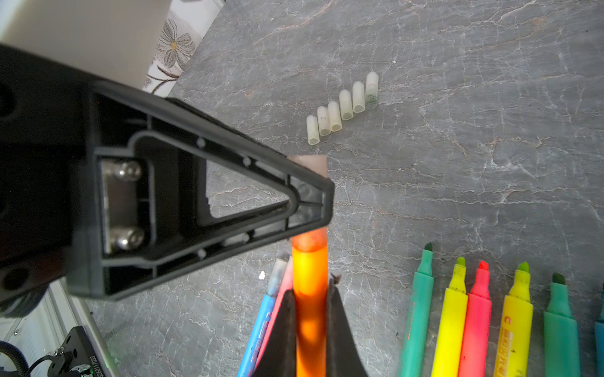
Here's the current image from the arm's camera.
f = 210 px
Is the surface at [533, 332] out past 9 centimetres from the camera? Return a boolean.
true
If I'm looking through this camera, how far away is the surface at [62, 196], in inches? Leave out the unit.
2.5
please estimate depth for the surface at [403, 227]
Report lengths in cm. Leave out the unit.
20.9
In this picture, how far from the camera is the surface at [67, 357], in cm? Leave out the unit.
31.9
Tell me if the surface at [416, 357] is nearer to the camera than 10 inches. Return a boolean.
true
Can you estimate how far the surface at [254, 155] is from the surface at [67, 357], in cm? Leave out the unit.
49.1
